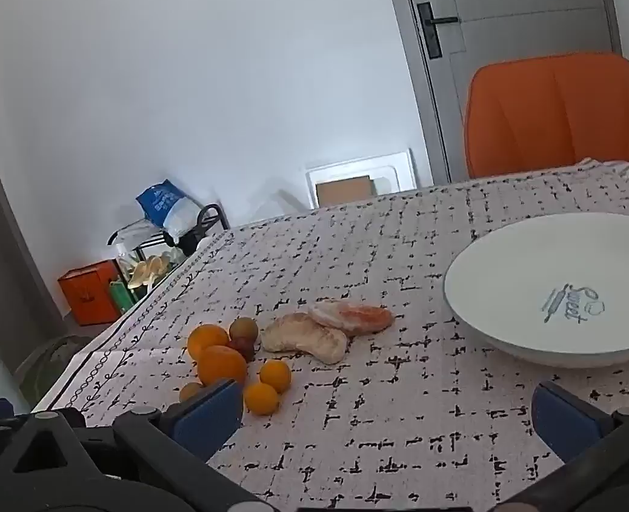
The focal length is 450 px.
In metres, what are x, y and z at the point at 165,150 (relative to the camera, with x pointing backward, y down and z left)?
(-2.111, -0.517, 0.743)

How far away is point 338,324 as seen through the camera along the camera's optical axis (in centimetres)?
36.2

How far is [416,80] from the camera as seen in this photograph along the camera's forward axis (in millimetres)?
1680

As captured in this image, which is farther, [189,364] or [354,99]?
[354,99]

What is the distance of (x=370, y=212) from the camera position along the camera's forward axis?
2.083 ft

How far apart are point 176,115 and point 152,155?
25.6 cm

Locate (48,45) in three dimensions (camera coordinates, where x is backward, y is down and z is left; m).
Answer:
(-1.983, -1.150, 1.515)

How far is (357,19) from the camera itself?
1.636 meters

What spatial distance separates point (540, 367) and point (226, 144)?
1935 millimetres

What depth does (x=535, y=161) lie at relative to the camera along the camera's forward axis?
78.6 cm

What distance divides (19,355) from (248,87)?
2084 millimetres

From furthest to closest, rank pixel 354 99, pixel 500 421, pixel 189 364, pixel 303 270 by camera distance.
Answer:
pixel 354 99, pixel 303 270, pixel 189 364, pixel 500 421

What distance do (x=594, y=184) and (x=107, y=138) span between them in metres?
2.267

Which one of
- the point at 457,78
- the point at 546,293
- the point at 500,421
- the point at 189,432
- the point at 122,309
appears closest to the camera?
the point at 189,432

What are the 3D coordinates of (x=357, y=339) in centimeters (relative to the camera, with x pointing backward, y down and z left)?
(-36.8, 6.8, -3.5)

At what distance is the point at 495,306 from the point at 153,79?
2.073 meters

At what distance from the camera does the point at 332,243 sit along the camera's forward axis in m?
0.564

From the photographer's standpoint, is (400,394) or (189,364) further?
(189,364)

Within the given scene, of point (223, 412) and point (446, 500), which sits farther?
point (446, 500)

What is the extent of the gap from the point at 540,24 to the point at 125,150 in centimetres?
200.7

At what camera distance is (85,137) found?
2.177 m

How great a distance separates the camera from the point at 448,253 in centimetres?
44.8

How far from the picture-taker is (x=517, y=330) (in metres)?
0.301
